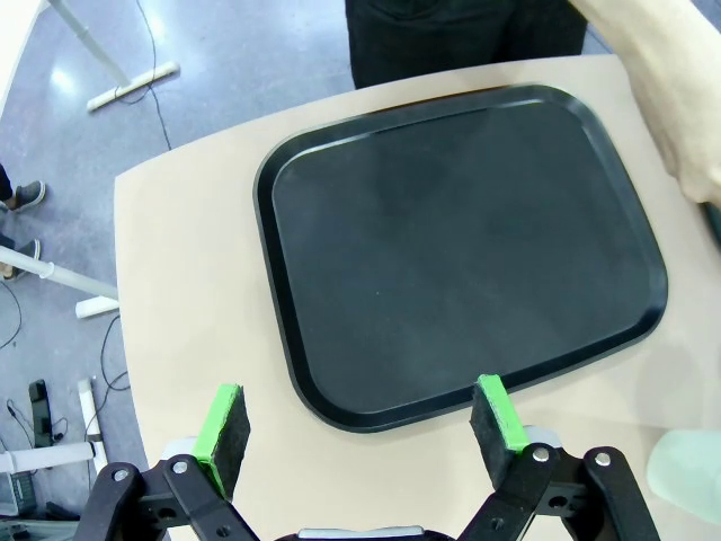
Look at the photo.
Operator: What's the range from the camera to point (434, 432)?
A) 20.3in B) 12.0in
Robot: B
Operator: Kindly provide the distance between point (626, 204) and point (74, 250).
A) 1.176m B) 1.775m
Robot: B
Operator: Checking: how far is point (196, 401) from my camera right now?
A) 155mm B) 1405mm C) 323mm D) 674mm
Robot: C
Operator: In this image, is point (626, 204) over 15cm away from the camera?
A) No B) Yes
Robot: B
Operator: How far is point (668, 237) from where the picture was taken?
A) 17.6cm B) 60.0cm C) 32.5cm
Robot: C
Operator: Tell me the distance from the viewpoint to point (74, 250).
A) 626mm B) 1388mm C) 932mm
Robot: B
